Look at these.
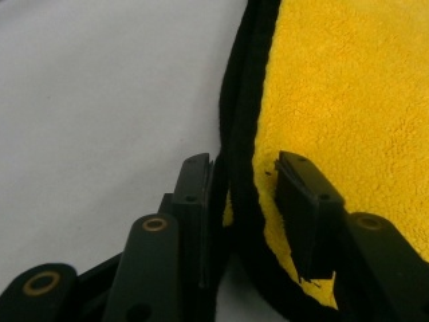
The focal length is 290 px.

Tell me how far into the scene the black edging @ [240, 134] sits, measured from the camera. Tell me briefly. Around 4.2 inches.
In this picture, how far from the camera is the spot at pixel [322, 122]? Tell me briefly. Looks like 4.7 inches.
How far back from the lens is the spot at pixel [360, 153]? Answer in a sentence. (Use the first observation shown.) It's 4.6 inches away.
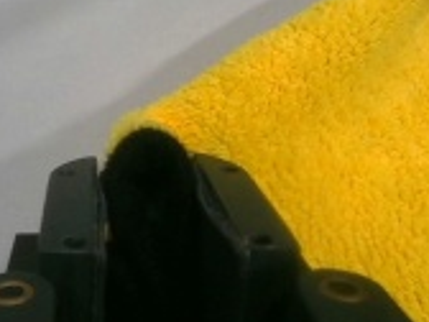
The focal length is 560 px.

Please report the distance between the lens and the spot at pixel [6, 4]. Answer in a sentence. I'd estimate 5.2 inches.
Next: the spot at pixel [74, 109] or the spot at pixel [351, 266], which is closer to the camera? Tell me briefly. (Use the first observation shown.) The spot at pixel [351, 266], I think.
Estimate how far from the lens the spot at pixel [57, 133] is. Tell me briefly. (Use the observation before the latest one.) Looks like 4.7 inches.
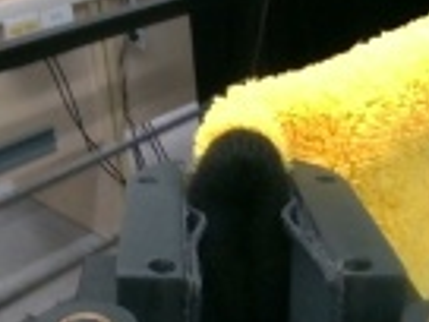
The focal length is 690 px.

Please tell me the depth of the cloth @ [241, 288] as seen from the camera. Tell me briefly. 3.7 inches or so.
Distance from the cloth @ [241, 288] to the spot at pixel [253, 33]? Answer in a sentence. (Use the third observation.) They're about 55.2 inches apart.
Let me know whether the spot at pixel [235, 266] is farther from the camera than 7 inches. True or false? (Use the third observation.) false
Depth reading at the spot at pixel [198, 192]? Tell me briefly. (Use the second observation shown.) Close to 3.5 inches.
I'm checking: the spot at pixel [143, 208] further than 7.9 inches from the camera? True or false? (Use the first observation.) false
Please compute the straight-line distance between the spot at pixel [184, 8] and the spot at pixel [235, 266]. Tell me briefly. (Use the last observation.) About 50.6 inches, straight-line.
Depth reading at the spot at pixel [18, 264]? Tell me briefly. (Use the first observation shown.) About 3.9 inches.
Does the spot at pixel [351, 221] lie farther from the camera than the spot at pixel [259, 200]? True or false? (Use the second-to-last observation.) true
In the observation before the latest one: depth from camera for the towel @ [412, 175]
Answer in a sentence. I'd say 4.7 inches.
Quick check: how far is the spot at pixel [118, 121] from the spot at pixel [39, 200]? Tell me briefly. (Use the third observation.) About 21.0 inches apart.
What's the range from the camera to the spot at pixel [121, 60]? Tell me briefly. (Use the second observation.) Roughly 5.4 inches from the viewpoint.
